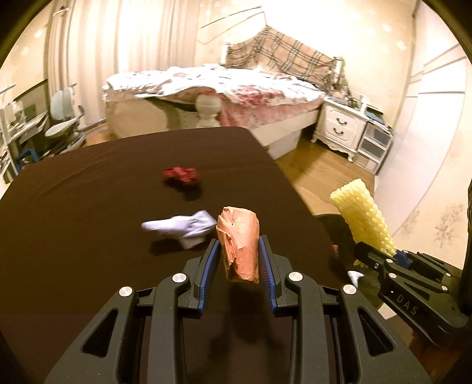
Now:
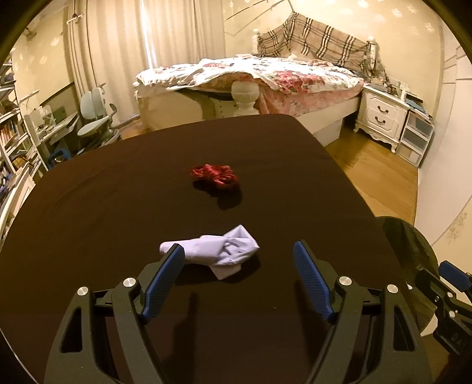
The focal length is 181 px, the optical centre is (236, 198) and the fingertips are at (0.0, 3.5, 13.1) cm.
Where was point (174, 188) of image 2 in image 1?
[148, 185]
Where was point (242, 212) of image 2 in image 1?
[202, 203]
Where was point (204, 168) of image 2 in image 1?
[173, 170]
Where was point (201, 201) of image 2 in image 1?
[169, 195]
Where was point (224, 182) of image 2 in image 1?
[188, 180]
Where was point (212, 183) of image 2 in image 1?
[179, 181]
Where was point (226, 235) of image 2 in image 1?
[193, 215]
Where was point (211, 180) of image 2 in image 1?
[178, 179]
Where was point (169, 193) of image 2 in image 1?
[143, 189]
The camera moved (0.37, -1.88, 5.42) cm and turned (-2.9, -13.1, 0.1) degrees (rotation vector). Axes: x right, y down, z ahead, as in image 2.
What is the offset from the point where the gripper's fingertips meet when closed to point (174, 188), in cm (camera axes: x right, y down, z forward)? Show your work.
In image 1: (148, 185)
Lens distortion: too large to triangulate
Depth ≈ 20.6 cm
Right of the camera ≈ -7.4 cm
Down from the camera ≈ -1.3 cm
From the fingertips = (right, down, depth) - fingertips = (-7.4, -1.3, 20.6) - (0.0, 3.5, 13.1) = (-7.4, -4.8, 7.5) cm
If I closed now, would that point be between the fingertips? no
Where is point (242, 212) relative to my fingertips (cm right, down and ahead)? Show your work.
In image 1: (202, 203)
Lens distortion: small
Without the rotation = (202, 203) rotated by (2.9, 13.1, -0.1) degrees = (244, 194)
Parallax in y = 194 - 212 = -18 px
Pixels from centre = 194 - 198 = -4 px
Depth = (focal length × move down - pixels from centre × move ahead) / parallax = (181 × (-1.88) - (-4) × 5.42) / (-18) = (-340.28 - (-21.68)) / (-18) = -318.6 / (-18) = 17.7 cm
Right of the camera = (x - centre x) × depth / focal length = (242 - 236) × 17.7 / 181 = 0.6 cm
Down from the camera = (y - centre y) × depth / focal length = (212 - 198) × 17.7 / 181 = 1.4 cm
From the fingertips = (right, down, depth) - fingertips = (0.6, 1.4, 17.7) - (0.0, 3.5, 13.1) = (0.6, -2.1, 4.6) cm
If I closed now, would that point be between the fingertips? no
